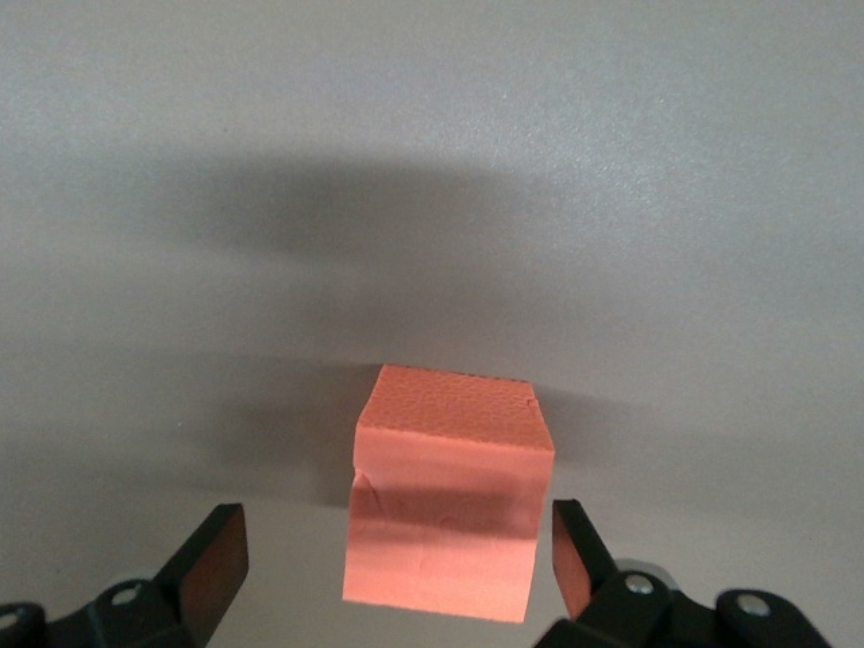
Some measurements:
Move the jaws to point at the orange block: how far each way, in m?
0.016 right, then 0.023 up
